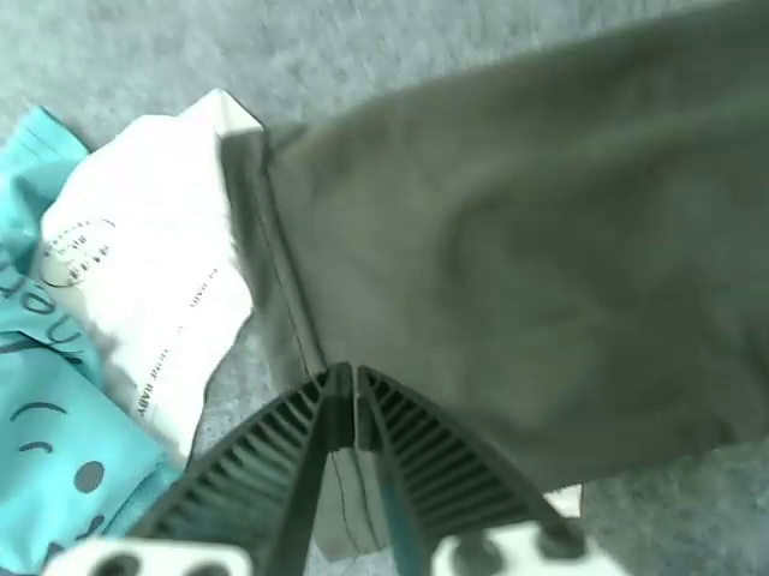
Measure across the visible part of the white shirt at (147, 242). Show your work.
Physical size ≈ 12.6 cm
Edges: (140, 421), (153, 115)
Apparent size = √((153 − 140)² + (421 − 115)²) = 306 px
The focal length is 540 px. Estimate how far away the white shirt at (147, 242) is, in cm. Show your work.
Depth = focal length × physical size ÷ apparent size = 540 × 12.6 ÷ 306 = 22.2 cm
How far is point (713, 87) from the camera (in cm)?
20.3
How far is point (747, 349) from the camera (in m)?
0.193
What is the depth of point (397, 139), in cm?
21.7
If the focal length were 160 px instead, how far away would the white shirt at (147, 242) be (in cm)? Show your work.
Depth = focal length × physical size ÷ apparent size = 160 × 12.6 ÷ 306 = 6.6 cm
